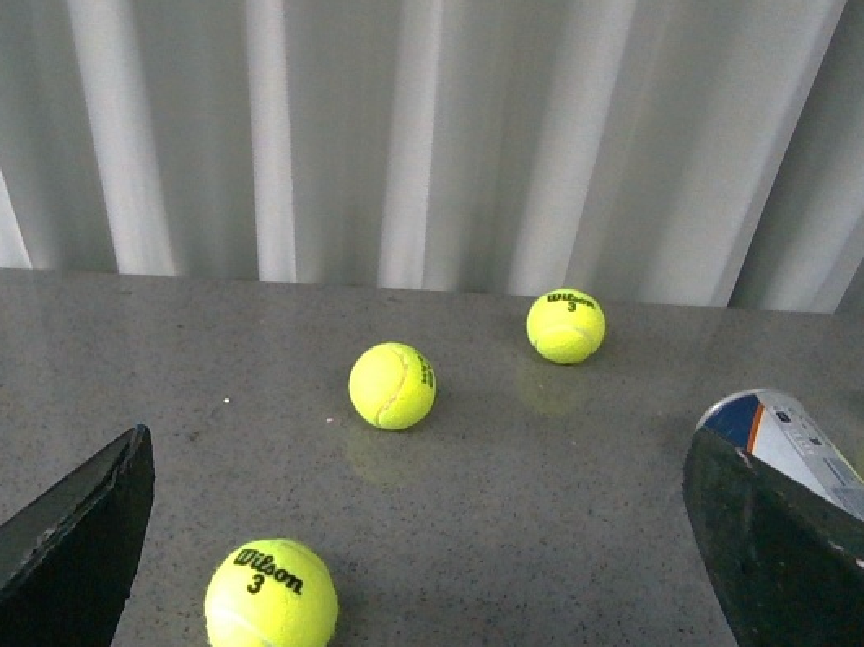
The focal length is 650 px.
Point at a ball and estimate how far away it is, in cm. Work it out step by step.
Location: (274, 608)
Edge pixels: (205, 609), (337, 609)
Size in the image = 337 - 205 = 132 px
True size ≈ 6.6 cm
Depth = focal length · true size / size in the image = 650 · 6.6 / 132 = 32.5 cm
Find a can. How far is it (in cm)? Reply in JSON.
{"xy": [762, 421], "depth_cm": 40.1}
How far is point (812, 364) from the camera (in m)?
0.63
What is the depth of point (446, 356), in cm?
60.3
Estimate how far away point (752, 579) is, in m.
0.08
